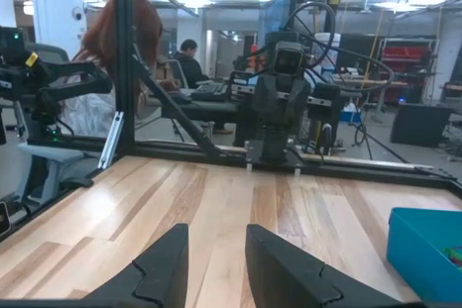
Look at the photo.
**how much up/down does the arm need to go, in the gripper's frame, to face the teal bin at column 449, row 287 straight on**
Moving 0.149 meters down aligns it.

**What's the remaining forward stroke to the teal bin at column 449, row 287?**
0.156 meters more.

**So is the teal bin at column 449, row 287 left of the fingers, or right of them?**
Pretty sure it's right.

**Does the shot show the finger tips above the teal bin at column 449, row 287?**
Yes.

